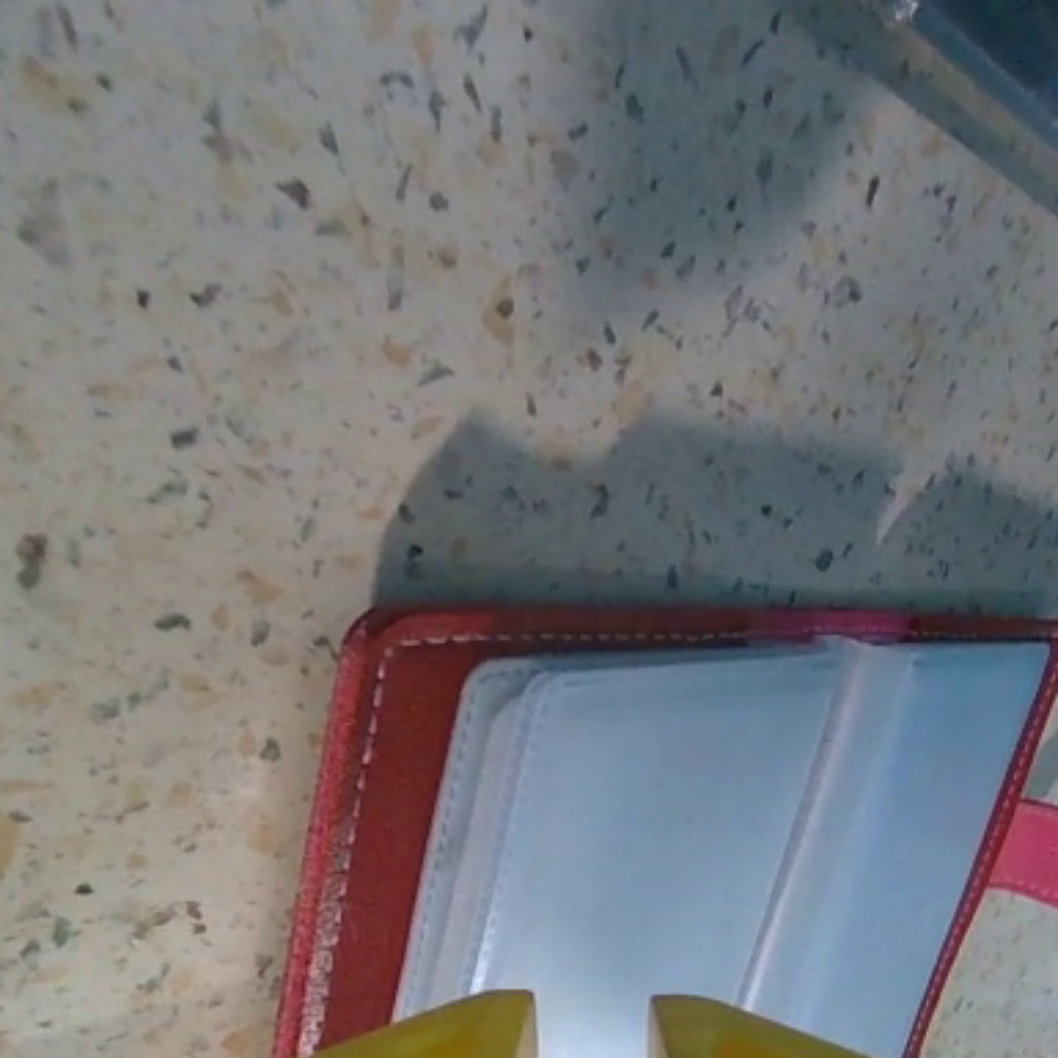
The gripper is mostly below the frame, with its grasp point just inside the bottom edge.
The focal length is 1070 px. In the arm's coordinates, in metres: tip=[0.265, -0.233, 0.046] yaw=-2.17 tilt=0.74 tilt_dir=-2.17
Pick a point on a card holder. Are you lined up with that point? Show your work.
Card holder: pixel (633, 825)
Spot straight below the gripper: (418, 902)
Offset right in the image ≈ 0.029 m
Offset up in the image ≈ -0.003 m
Image right, in the arm's axes = (cos(yaw), sin(yaw)) = (cos(-2.17), sin(-2.17)) = (-0.564, -0.826)
Image up, in the arm's axes = (-sin(yaw), cos(yaw)) = (0.826, -0.564)
Move = offset right · image right + offset up · image up = 0.029 · (-0.564, -0.826) + (-0.003) · (0.826, -0.564) = (-0.019, -0.022) m
New position = tip + move = (0.265, -0.233) + (-0.019, -0.022) = (0.246, -0.255) m
Distance to move = √((-0.019)² + (-0.022)²) = 0.029 m
Lined up (within 0.02 m)? 0.029 ≥ 0.02, so no
